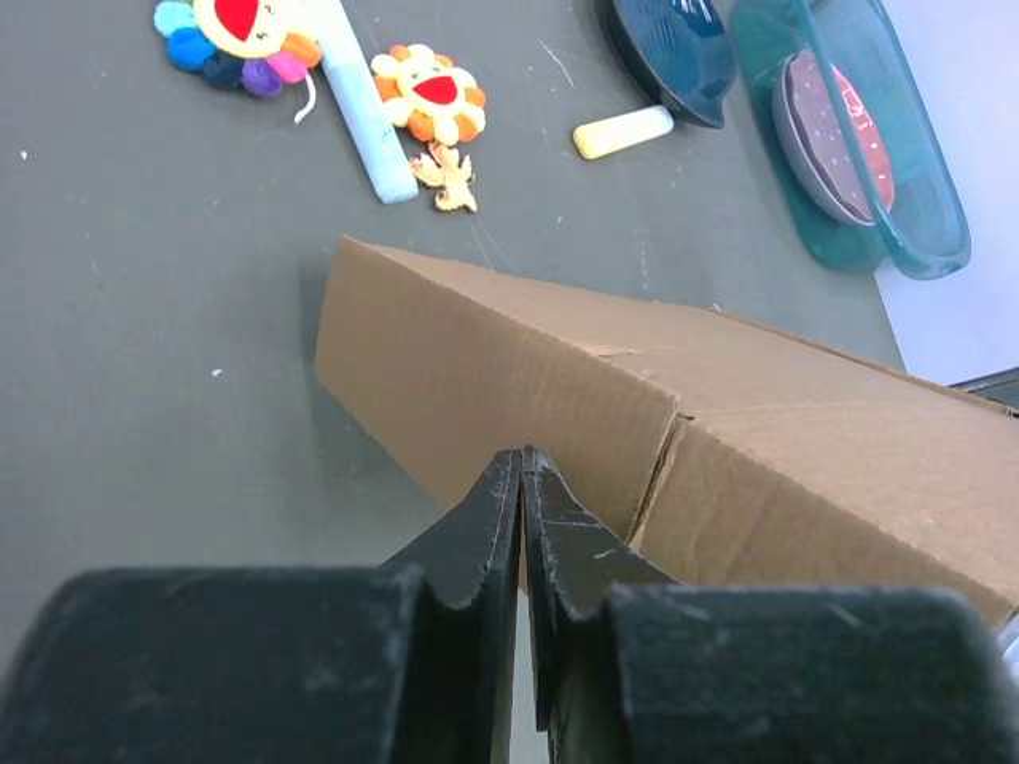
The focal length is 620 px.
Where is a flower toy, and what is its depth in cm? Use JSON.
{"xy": [257, 46], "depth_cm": 28.6}
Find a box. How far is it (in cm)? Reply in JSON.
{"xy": [752, 454], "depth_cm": 11.5}
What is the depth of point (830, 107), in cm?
59.1
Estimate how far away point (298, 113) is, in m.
0.309
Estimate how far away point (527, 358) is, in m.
0.160
